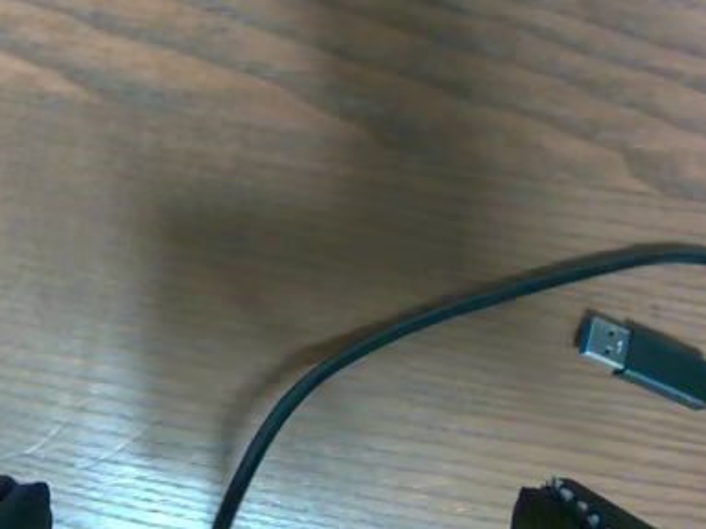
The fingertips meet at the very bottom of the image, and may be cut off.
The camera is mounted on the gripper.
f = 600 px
<question>What's the forward offset of the black USB plug @ 668,367 from the fingertips along the tool axis?</question>
<answer>~8 centimeters.</answer>
<question>Must the end effector translate rightward to align with the black USB plug @ 668,367?</question>
<answer>Yes.</answer>
